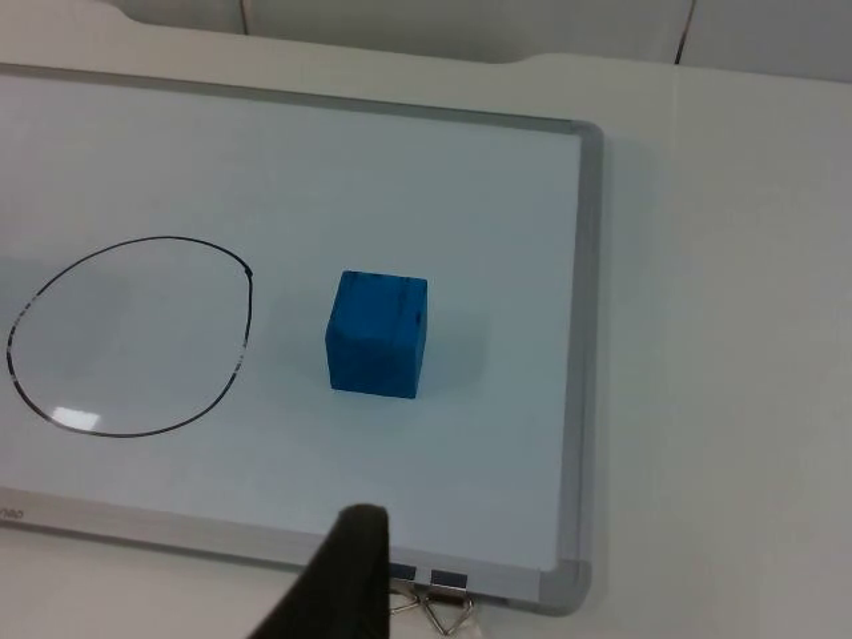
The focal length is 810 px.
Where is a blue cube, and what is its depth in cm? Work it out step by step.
Pixel: (377, 325)
Edges: (368, 393), (384, 274)
Span in the image = sqrt((384 - 368)^2 + (393 - 274)^2) = 120 px
Physical span: about 6.9 cm
Distance = focal length * physical span / span in the image = 810 * 6.9 / 120 = 46.6 cm
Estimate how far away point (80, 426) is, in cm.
45.8
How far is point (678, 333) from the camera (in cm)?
50.9
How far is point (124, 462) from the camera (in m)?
0.44
